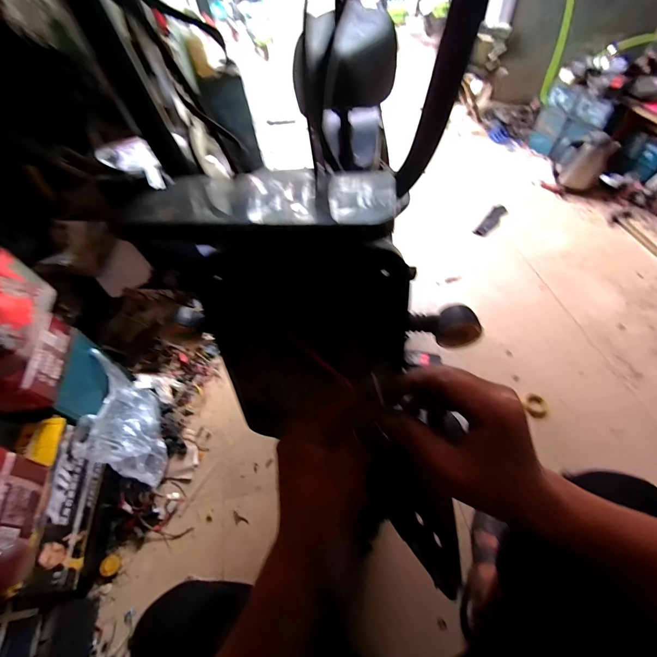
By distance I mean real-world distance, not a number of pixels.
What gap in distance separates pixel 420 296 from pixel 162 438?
3.180 feet

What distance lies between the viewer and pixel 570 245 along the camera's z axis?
4.234 feet

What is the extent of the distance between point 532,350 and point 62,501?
1.279 meters

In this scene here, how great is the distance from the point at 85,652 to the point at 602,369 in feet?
4.877

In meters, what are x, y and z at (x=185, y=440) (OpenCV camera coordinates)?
(-0.414, 0.324, 0.942)

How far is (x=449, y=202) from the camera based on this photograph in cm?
167.4

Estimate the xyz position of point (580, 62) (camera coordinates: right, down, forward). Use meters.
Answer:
(1.095, -1.157, 1.416)

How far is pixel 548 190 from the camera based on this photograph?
146.5 cm

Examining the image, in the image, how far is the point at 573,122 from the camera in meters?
1.511

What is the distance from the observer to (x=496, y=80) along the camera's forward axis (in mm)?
1791

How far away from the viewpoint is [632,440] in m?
0.891

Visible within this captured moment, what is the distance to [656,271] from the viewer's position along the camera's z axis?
119.8 centimetres

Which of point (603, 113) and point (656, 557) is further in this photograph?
point (603, 113)

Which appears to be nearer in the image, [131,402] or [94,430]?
[94,430]

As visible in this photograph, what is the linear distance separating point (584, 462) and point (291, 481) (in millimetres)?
960

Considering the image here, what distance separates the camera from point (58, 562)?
2.132 feet

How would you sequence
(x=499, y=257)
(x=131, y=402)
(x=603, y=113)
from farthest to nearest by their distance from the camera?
(x=603, y=113)
(x=499, y=257)
(x=131, y=402)

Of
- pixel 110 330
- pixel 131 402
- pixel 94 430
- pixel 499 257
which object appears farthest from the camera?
pixel 499 257

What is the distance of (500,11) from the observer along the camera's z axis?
1.700 meters

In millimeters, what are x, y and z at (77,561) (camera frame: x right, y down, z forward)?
(-538, 501, 699)

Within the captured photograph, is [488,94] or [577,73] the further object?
[488,94]

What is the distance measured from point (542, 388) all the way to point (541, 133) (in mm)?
1440

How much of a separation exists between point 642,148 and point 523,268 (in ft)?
2.794
